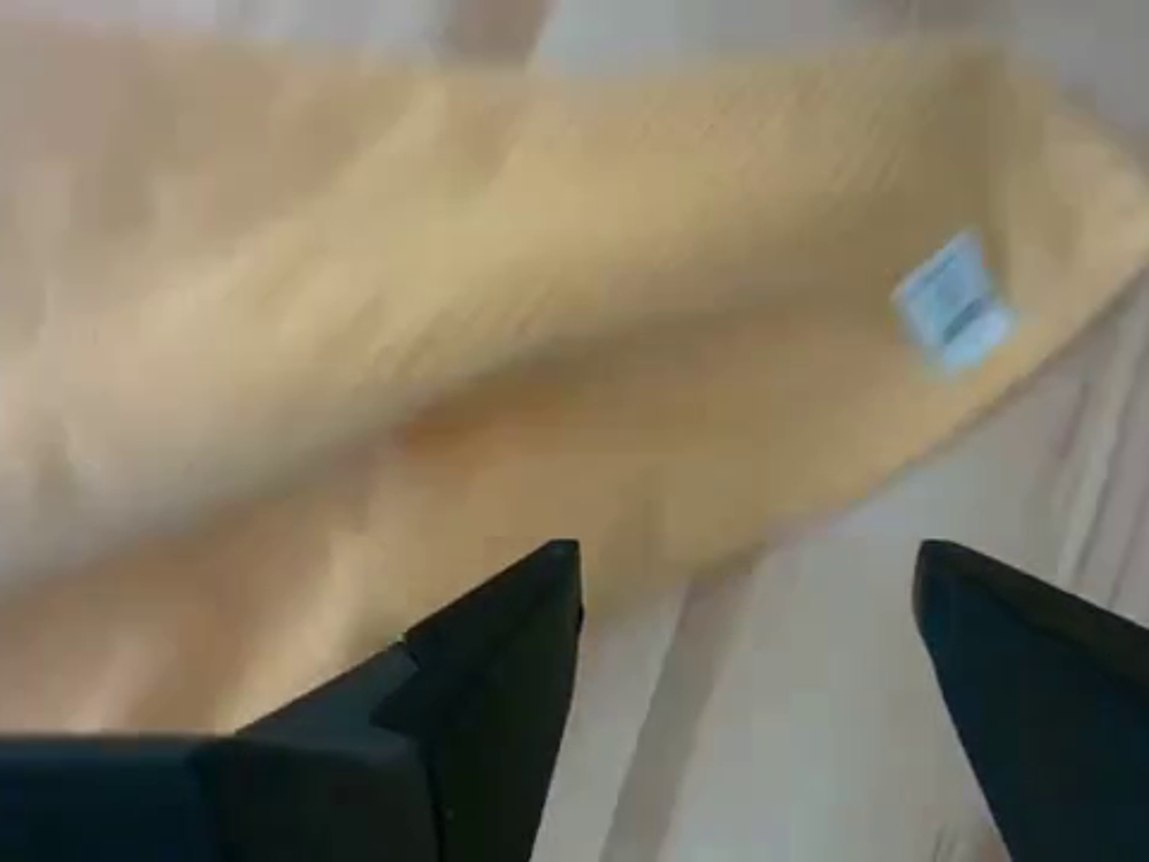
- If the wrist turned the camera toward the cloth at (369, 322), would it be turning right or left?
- left
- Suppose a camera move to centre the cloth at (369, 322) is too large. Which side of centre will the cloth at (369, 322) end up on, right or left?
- right
